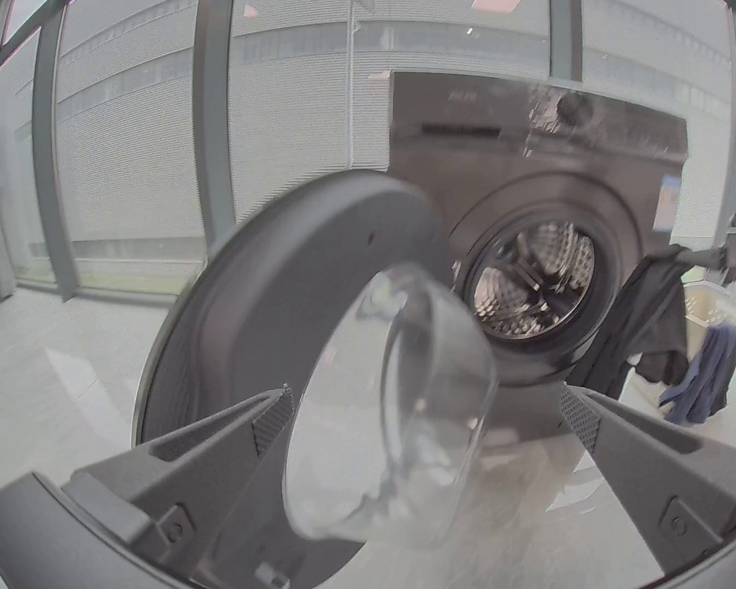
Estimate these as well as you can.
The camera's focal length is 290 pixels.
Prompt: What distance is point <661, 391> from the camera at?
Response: 0.60 metres.

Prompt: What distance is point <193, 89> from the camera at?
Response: 0.89 metres.

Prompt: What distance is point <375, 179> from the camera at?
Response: 0.21 metres.

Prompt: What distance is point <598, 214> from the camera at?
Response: 0.39 metres.

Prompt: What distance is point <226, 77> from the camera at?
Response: 0.95 metres.

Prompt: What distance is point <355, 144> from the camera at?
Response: 1.05 metres.

